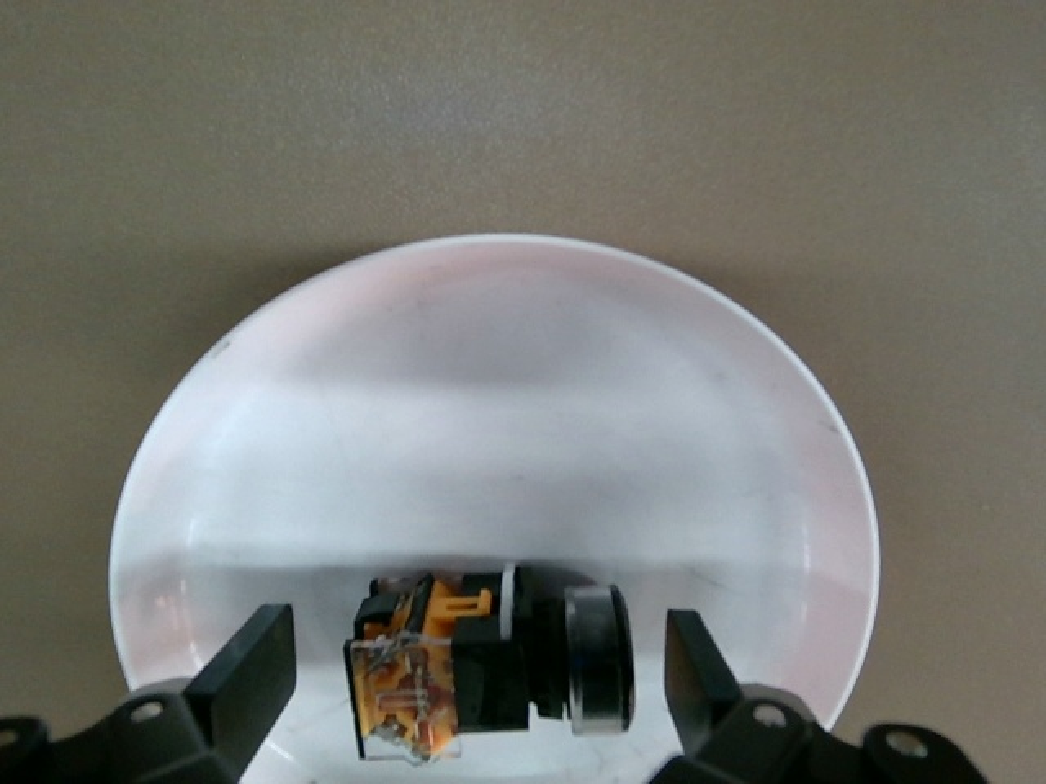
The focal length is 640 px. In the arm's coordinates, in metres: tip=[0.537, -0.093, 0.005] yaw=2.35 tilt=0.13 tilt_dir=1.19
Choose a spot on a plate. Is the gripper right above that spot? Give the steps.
Plate: pixel (487, 400)
Spot straight below the gripper: (485, 624)
Offset right in the image ≈ 0.002 m
Offset up in the image ≈ 0.058 m
Image right, in the arm's axes = (cos(yaw), sin(yaw)) = (cos(2.35), sin(2.35)) = (-0.703, 0.711)
Image up, in the arm's axes = (-sin(yaw), cos(yaw)) = (-0.711, -0.703)
Move = offset right × image right + offset up × image up = 0.002 × (-0.703, 0.711) + 0.058 × (-0.711, -0.703) = (-0.043, -0.039) m
Goal = tip + move = (0.537, -0.093) + (-0.043, -0.039) = (0.494, -0.132) m
Length of the move = √((-0.043)² + (-0.039)²) = 0.058 m
Lined up (within 0.02 m)? 0.058 ≥ 0.02, so no
